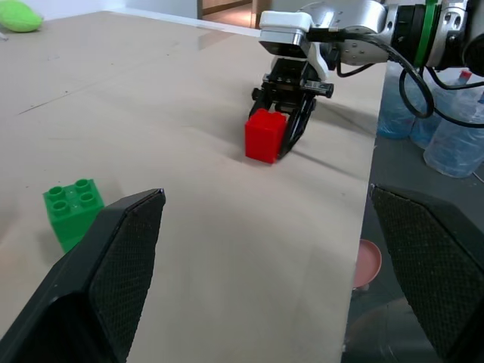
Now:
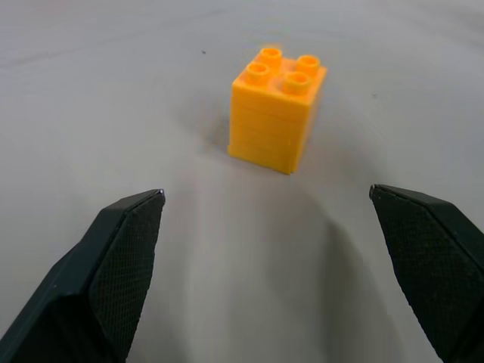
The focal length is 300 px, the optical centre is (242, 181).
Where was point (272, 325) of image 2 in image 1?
out of view
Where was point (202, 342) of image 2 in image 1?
out of view
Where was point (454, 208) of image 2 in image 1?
on the gripper
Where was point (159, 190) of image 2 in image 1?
on the gripper
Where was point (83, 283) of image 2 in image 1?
on the gripper
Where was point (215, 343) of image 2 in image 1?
out of view
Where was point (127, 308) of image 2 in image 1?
on the gripper
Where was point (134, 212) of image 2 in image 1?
on the gripper
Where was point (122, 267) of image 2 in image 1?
on the gripper
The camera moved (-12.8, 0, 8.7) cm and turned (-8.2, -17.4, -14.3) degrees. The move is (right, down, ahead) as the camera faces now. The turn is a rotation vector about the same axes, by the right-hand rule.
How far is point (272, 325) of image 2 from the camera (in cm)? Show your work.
In image 1: out of view, so can't triangulate
Estimated depth ≈ 9.2 cm
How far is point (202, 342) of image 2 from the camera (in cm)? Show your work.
In image 1: out of view, so can't triangulate
Estimated depth ≈ 8.7 cm
